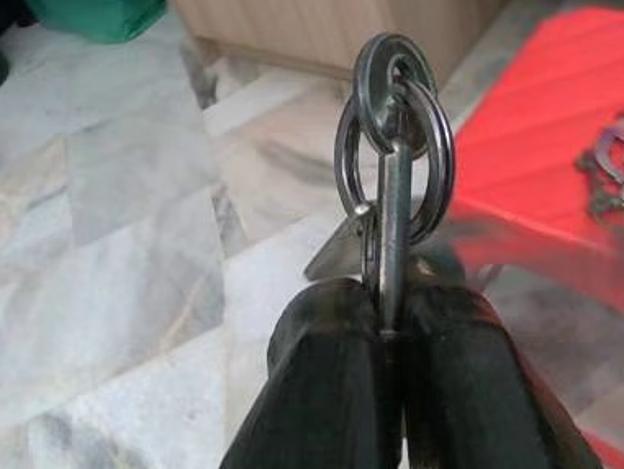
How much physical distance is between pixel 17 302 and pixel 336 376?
1332 mm

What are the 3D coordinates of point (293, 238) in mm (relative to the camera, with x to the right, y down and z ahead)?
(-30, 9, 1147)

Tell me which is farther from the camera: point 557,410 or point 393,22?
point 393,22

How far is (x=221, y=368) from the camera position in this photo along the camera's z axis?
103.5 centimetres

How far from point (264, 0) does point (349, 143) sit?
1.198 metres

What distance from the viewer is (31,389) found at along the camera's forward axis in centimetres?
113.2

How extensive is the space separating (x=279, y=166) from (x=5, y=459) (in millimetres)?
672

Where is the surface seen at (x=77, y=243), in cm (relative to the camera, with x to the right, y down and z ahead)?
(-45.2, 2.0, 131.4)

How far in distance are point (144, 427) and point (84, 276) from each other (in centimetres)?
36.3

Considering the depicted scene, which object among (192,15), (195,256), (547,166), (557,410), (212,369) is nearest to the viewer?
(557,410)

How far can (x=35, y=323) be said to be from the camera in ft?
4.005

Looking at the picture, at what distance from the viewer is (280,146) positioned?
129.8 cm

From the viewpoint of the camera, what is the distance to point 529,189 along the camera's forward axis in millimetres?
517

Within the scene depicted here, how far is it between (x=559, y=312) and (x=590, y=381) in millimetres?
111

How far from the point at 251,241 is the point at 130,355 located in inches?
10.85

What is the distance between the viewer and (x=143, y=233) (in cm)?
127.0

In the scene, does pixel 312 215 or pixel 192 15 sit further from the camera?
pixel 192 15

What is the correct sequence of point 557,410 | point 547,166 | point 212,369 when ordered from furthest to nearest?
1. point 212,369
2. point 547,166
3. point 557,410

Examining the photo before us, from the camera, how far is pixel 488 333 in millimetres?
70

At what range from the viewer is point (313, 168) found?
48.60 inches

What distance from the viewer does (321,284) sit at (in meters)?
0.083

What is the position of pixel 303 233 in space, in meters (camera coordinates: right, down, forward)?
(-0.014, 0.001, 1.146)

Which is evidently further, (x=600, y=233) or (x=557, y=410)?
(x=600, y=233)
